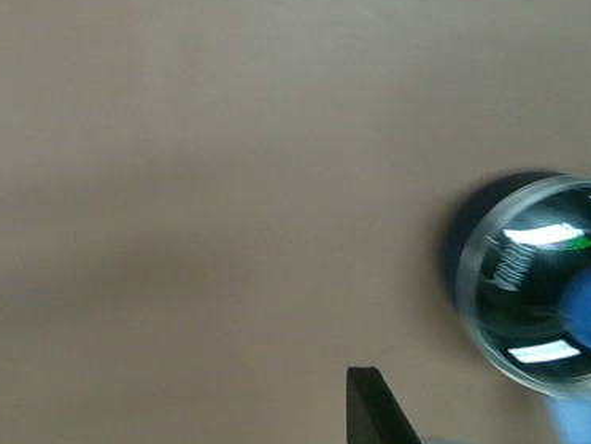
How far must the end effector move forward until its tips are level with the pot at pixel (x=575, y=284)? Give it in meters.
approx. 0.287 meters

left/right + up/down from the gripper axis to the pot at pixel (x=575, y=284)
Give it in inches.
11.5 inches right, 2.8 inches down

